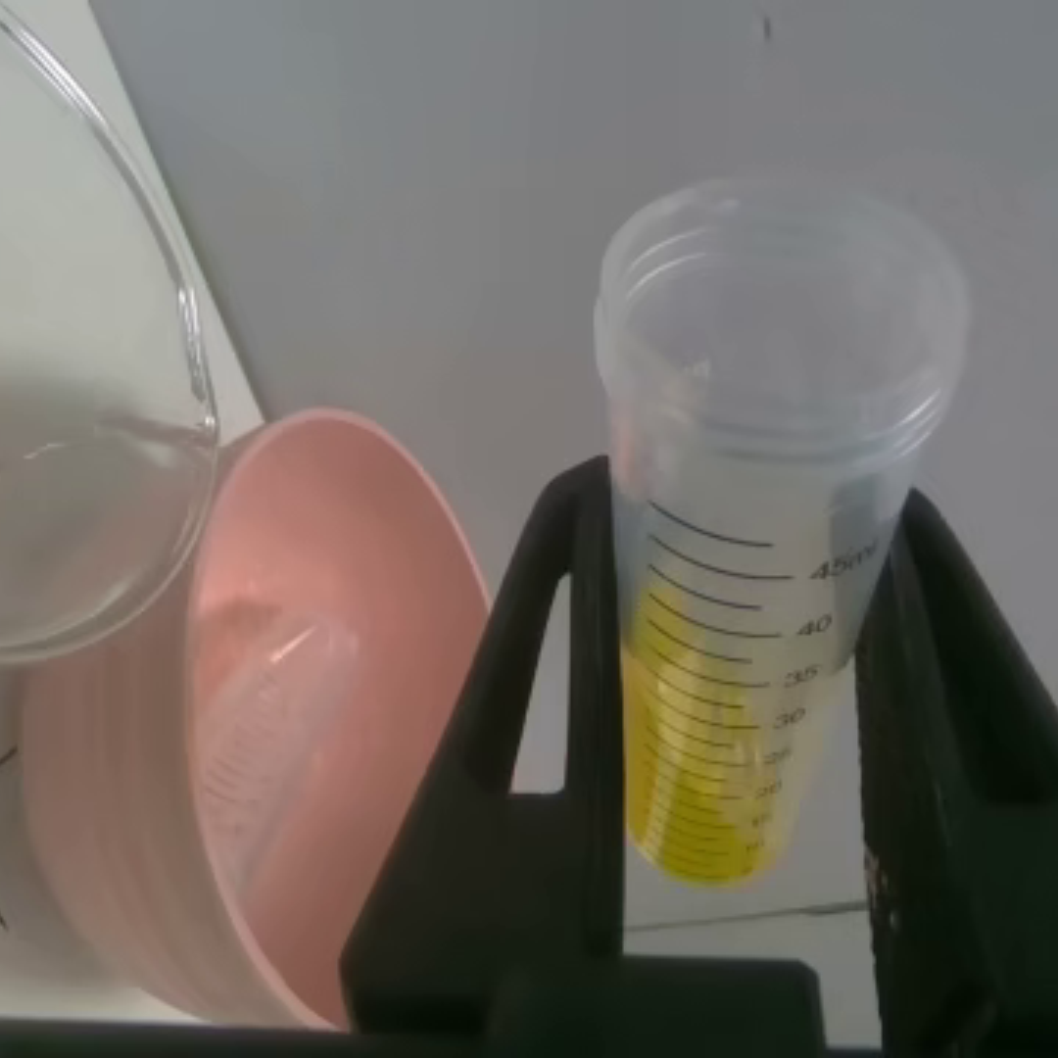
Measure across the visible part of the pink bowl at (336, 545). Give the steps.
Real span ≈ 13.2 cm
Opposite edges: (141, 983), (338, 413)
Apparent span = √((338 − 141)² + (983 − 413)²) = 603 px
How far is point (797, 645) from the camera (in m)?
0.11
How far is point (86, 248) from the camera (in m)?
0.27
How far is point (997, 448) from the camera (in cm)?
31.1
